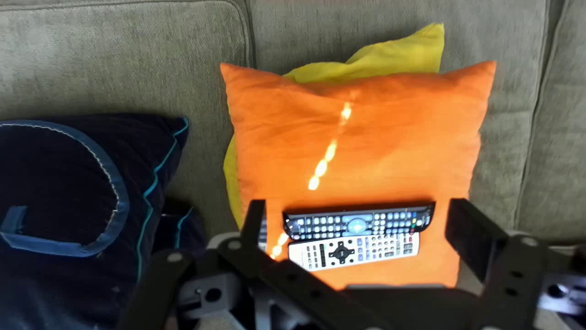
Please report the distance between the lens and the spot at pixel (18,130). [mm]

~485 millimeters

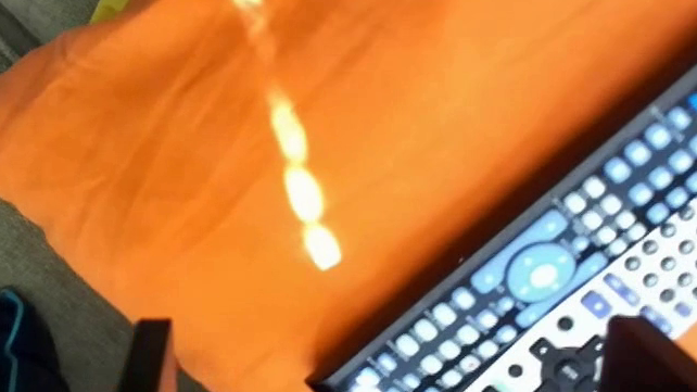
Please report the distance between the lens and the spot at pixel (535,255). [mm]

~318 millimeters

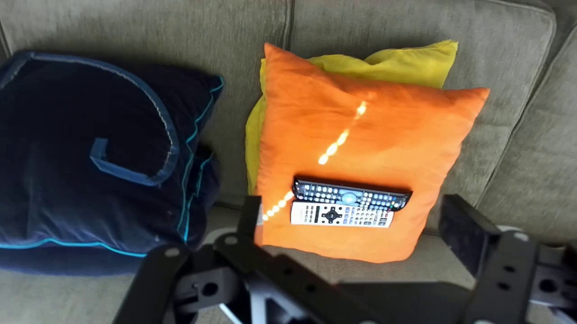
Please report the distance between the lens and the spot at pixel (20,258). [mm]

~478 millimeters

